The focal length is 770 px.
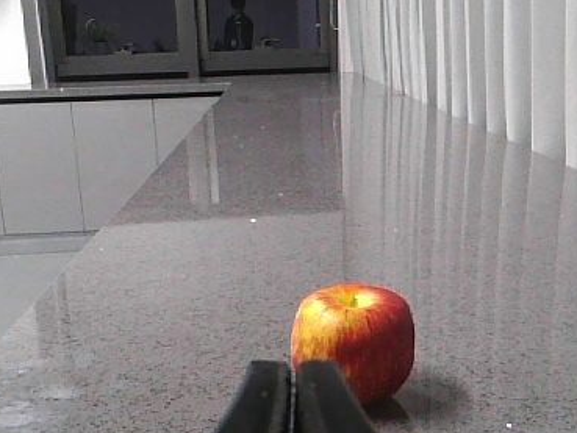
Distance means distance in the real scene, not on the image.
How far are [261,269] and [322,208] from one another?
262 mm

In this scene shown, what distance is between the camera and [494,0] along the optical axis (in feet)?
5.018

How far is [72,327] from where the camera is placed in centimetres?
60.0

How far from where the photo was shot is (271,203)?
101.5 centimetres

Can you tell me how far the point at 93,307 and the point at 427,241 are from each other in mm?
343

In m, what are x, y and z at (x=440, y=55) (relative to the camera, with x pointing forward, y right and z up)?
(2.061, 0.404, 0.430)

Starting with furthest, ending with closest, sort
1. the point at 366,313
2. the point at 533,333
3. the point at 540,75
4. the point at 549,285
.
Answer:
the point at 540,75 > the point at 549,285 > the point at 533,333 > the point at 366,313

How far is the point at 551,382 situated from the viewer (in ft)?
1.530

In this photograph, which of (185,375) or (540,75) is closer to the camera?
(185,375)

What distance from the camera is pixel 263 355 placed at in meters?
0.524

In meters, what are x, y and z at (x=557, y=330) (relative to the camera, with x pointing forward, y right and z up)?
(0.545, 0.190, -0.081)

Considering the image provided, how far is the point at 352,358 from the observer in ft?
1.361

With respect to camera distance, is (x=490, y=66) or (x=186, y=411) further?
(x=490, y=66)

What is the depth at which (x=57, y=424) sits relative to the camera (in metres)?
0.444

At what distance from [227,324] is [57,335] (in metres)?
0.128

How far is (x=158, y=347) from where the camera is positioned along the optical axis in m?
0.548

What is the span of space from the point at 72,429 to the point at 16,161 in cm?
367.8
